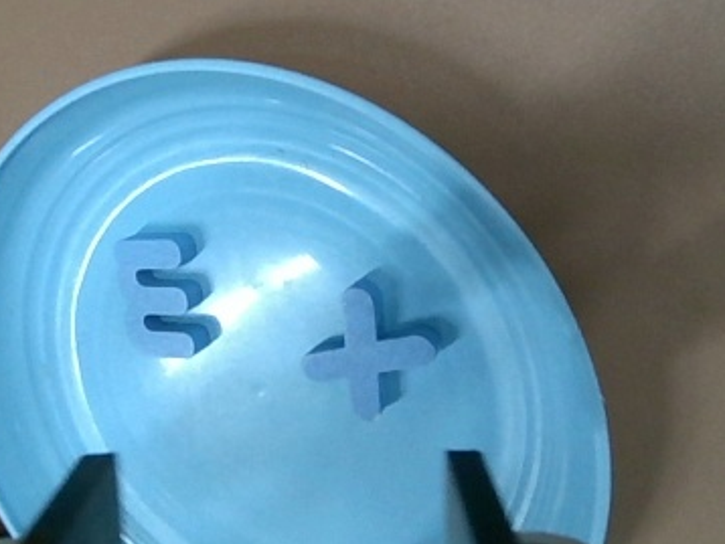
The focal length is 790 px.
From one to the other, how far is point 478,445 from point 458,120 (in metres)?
0.087

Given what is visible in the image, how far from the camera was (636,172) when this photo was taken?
0.607ft

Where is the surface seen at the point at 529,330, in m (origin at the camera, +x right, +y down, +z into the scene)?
(0.042, 0.014, 0.200)

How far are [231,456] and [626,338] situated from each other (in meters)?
0.124

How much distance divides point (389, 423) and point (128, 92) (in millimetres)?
115

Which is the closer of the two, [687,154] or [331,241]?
[687,154]

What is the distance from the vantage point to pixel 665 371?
0.198 meters

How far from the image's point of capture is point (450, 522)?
5.93 inches

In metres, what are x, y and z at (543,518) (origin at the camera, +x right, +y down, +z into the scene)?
(0.046, 0.063, 0.209)

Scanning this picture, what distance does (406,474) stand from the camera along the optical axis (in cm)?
22.7

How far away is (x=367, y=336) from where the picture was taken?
207mm

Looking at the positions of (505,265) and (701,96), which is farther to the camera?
(505,265)

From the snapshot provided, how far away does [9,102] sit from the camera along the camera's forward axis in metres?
0.240

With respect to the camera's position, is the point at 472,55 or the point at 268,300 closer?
the point at 472,55

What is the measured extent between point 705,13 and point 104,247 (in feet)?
0.579

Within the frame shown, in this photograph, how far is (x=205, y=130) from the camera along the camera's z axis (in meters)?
0.208

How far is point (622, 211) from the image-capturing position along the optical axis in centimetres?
18.9
